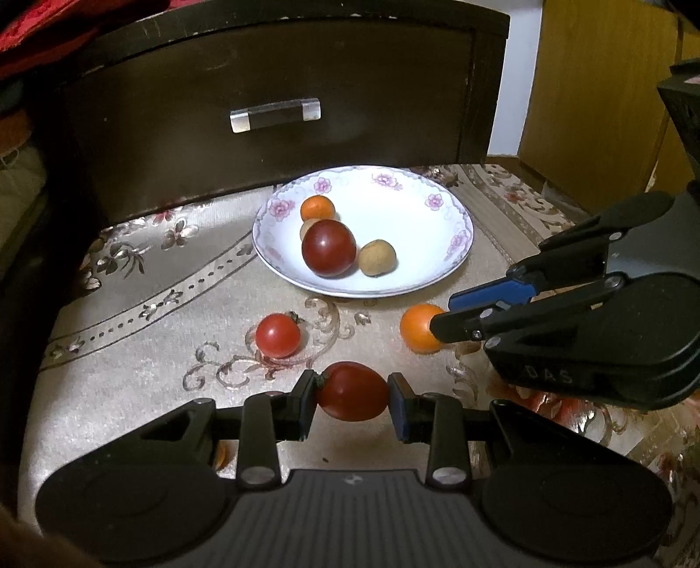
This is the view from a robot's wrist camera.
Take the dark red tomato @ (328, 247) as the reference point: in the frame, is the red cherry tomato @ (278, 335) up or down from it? Down
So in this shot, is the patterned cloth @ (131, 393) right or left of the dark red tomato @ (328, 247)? Left
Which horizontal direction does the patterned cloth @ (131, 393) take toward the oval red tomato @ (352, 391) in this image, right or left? Right
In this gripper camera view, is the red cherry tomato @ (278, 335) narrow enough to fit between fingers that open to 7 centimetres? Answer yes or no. Yes
